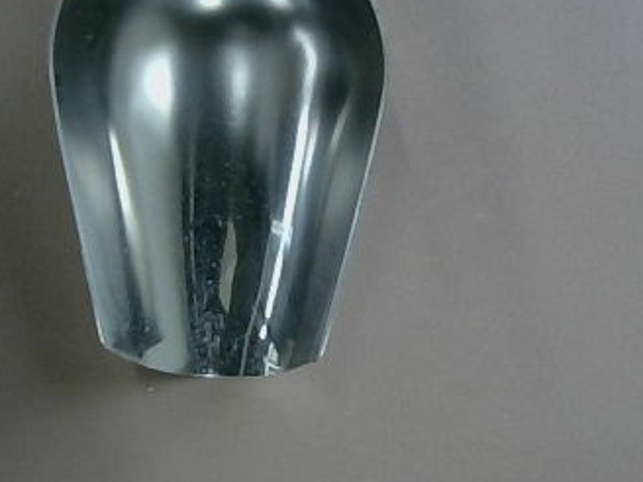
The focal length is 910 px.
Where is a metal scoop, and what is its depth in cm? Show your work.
Pixel: (216, 65)
Edges: (55, 96), (381, 96)
Span in pixels = 381 - 55 = 326 px
True span ≈ 9.5 cm
Distance from the camera = focal length * true span / span in pixels = 910 * 9.5 / 326 = 26.5 cm
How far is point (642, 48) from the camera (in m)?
0.312
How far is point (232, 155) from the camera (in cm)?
27.8
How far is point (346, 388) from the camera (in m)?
0.311
